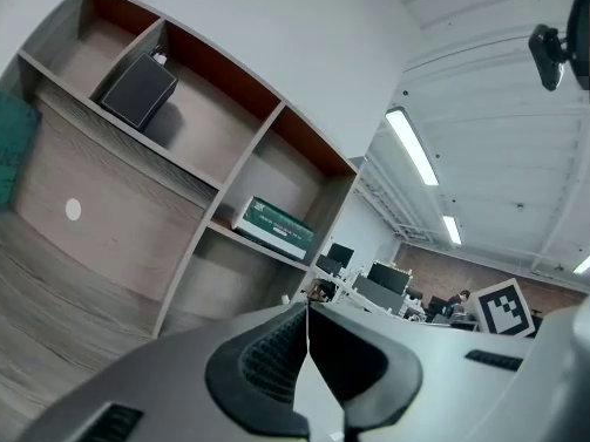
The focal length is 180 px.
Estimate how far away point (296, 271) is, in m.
0.44
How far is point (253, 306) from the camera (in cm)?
49.2
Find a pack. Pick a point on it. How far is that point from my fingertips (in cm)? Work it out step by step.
Where the fingertips would meet: pixel (318, 300), depth ~ 11.0 cm
Pack: pixel (273, 228), depth ~ 34.1 cm
Ahead = object depth - fingertip depth = 34.1 - 11.0 = 23.1 cm
Right of the fingertips ~ -7.2 cm
Down from the fingertips ~ -3.6 cm
Straight-line distance = sqrt(ahead**2 + right**2 + down**2) = sqrt(23.1**2 + (-7.2)**2 + (-3.6)**2) = 24.5 cm
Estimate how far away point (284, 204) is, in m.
0.49
